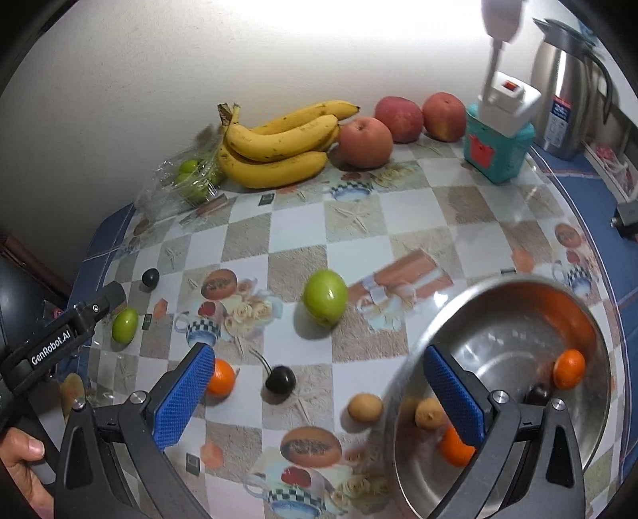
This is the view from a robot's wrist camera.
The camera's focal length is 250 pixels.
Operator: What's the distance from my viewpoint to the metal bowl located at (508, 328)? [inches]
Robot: 6.7 in
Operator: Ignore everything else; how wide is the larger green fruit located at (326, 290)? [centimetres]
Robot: 3.8 cm
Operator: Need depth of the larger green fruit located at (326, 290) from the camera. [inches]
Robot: 7.8 in
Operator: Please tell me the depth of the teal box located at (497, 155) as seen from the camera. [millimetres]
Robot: 210 mm
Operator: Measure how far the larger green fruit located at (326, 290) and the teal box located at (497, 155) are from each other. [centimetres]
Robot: 26.2 cm
